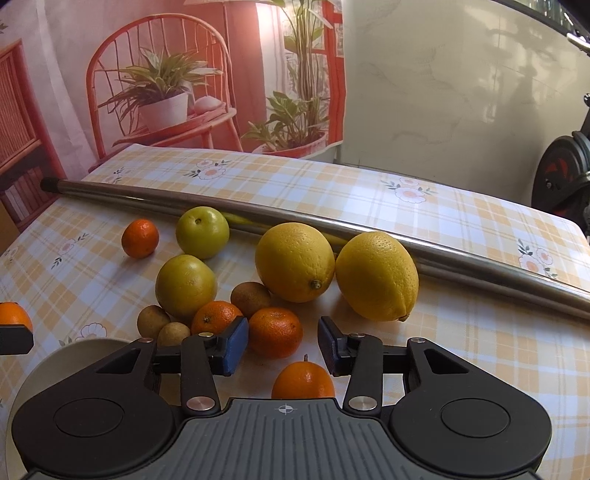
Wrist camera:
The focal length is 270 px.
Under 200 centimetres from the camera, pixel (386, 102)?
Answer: Yes.
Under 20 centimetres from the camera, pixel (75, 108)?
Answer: No.
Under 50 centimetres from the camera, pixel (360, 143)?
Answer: No.
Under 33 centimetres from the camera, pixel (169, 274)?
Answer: Yes.
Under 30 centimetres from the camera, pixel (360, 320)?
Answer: Yes.
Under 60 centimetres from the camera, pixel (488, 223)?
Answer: Yes.
